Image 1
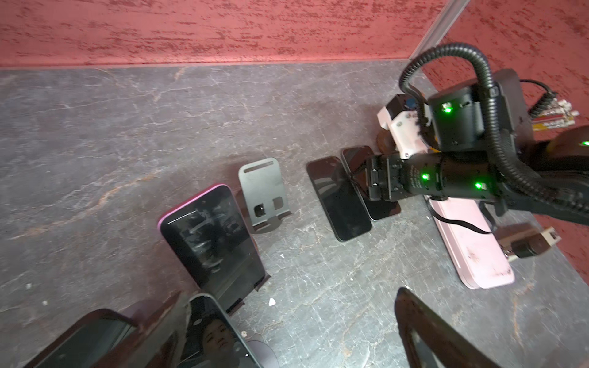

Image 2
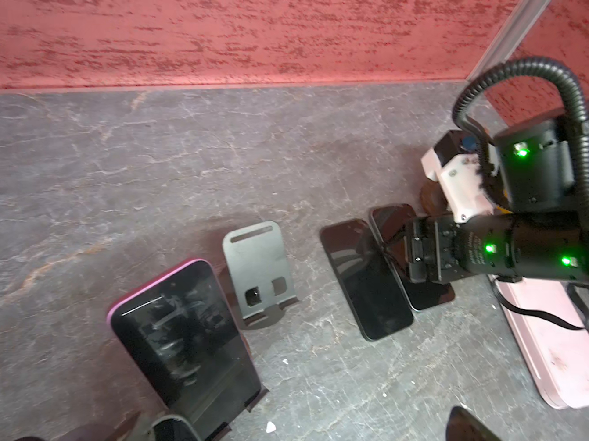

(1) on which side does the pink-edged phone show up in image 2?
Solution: left
